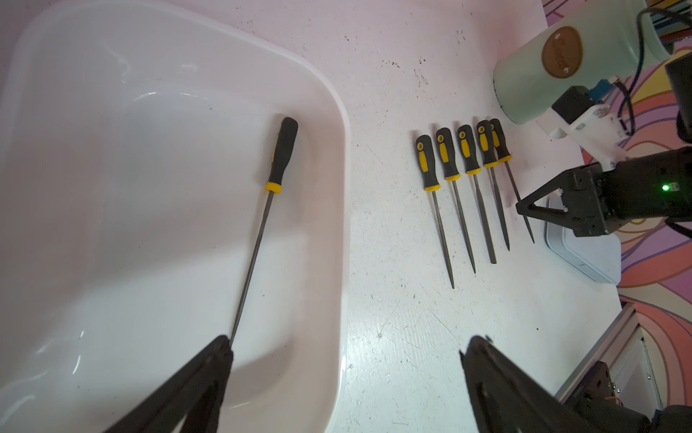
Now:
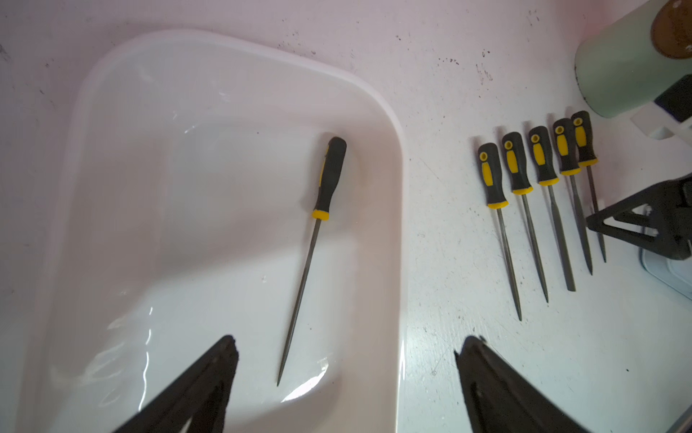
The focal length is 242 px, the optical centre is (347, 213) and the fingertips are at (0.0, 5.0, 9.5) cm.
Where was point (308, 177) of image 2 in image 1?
[262, 154]
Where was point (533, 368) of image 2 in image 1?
[464, 329]
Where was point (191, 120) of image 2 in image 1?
[142, 90]
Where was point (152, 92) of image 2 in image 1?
[101, 53]
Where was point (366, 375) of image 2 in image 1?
[318, 338]
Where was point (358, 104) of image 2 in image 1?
[310, 89]
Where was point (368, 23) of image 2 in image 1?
[319, 22]
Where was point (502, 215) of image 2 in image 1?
[436, 198]
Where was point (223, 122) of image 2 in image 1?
[176, 95]
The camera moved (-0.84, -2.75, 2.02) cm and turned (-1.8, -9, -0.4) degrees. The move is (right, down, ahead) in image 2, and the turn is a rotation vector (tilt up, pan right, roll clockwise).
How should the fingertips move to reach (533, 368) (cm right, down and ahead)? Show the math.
Same point in image 1: (464, 329)
Lens distortion: small
With the camera's turn undone = (464, 329) rotated by (1.8, 9, 0.4) degrees = (512, 331)
Shift in y = 331 − 368 = -37 px
Pixels from centre = 331 − 213 = 118 px
Depth = (focal length × move down − pixels from centre × move ahead) / shift = (242 × (-2.75) − 118 × 2.02) / (-37) = (-665.5 − 238.36) / (-37) = -903.86 / (-37) = 24.4 cm
Right of the camera ≈ 18.8 cm
Down from the camera ≈ 14.6 cm
From the fingertips = (right, down, depth) − fingertips = (18.8, 14.6, 24.4) − (0.0, 5.0, 9.5) = (18.8, 9.6, 14.9) cm
Between the fingers? no
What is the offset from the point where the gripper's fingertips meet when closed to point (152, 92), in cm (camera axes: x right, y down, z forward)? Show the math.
Same point in image 1: (101, 53)
Lens distortion: small, but non-square pixels can throw off triangulation
Estimated depth ≈ 13.2 cm
Right of the camera ≈ -10.7 cm
Down from the camera ≈ -6.2 cm
From the fingertips = (right, down, depth) − fingertips = (-10.7, -6.2, 13.2) − (0.0, 5.0, 9.5) = (-10.7, -11.2, 3.7) cm
Between the fingers? no
